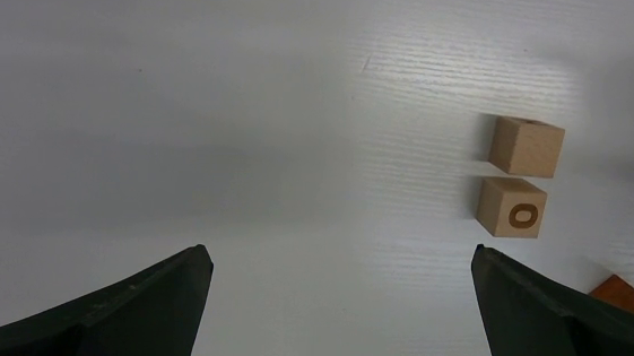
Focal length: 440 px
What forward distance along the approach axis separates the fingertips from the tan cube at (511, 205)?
8.6 centimetres forward.
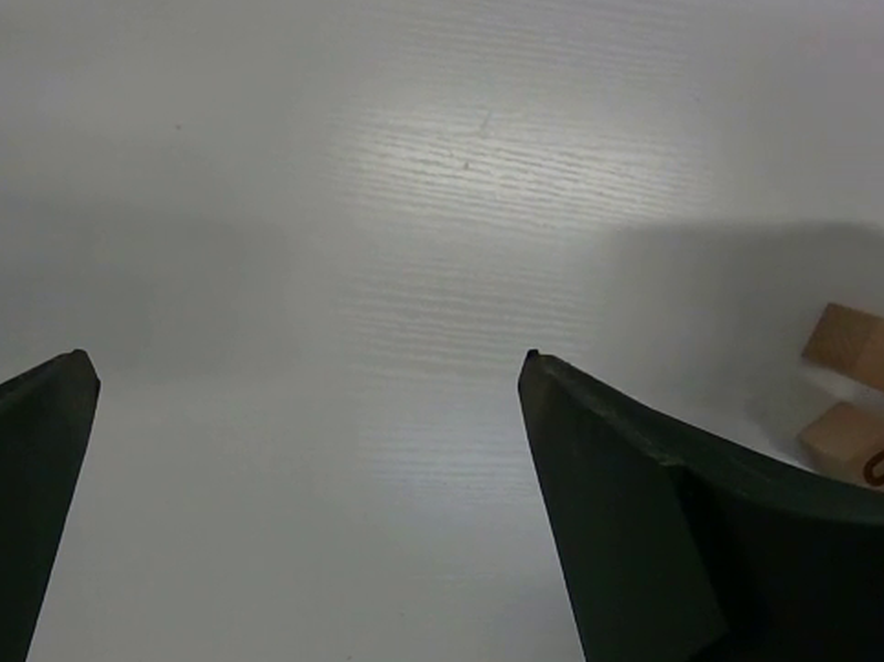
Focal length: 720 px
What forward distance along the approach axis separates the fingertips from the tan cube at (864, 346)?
9.7 centimetres forward.
